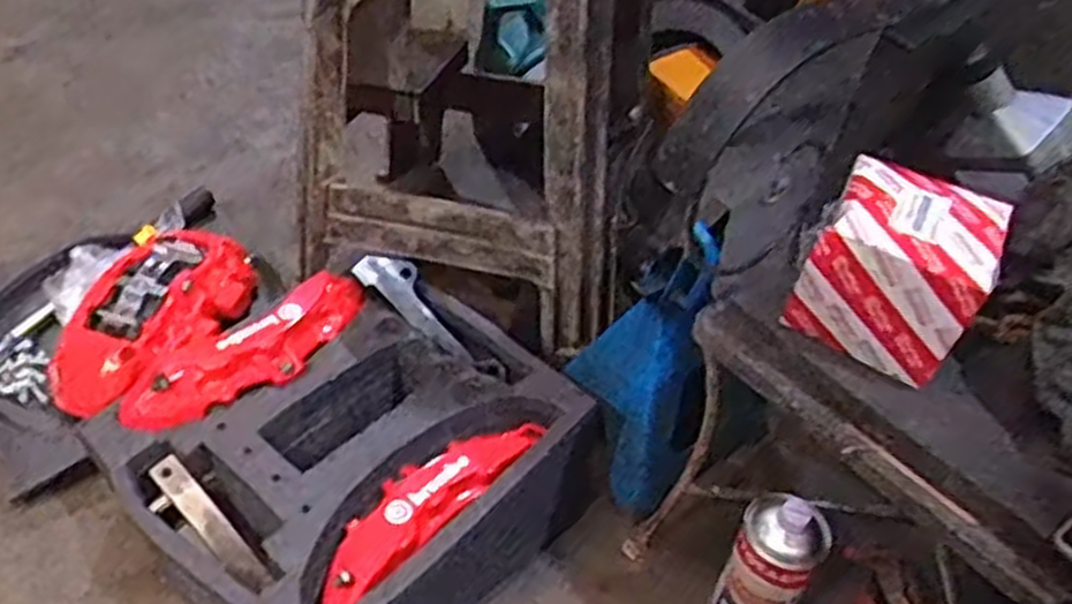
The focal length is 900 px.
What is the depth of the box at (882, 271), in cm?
74.4
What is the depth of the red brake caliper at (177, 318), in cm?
117.5
